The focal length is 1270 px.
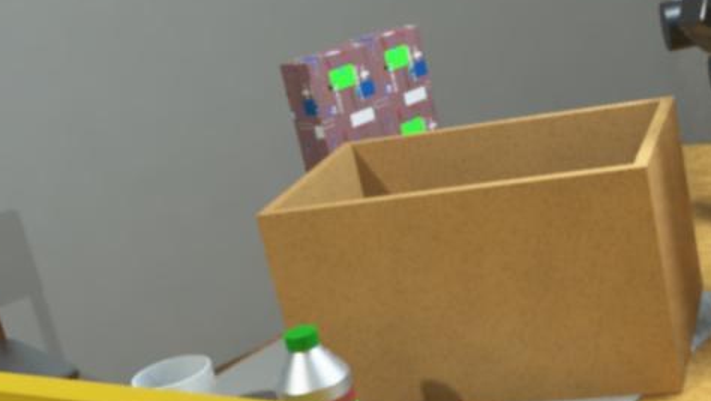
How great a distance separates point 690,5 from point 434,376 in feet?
1.401

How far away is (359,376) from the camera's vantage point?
1.255m

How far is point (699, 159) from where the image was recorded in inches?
73.78

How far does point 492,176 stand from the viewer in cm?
140.7

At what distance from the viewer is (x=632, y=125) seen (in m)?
1.338

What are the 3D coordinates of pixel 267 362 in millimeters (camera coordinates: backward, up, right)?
(-1473, -187, -101)

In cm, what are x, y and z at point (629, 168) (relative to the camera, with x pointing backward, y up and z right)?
(-109.9, 2.8, 24.0)

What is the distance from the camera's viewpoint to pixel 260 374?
1442 mm

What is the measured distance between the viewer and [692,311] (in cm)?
127.1

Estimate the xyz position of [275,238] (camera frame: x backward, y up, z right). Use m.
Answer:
(-1.236, -0.036, -0.077)

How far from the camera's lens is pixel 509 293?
1174 millimetres

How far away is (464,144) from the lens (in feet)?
4.616

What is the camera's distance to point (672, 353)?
1.139 metres
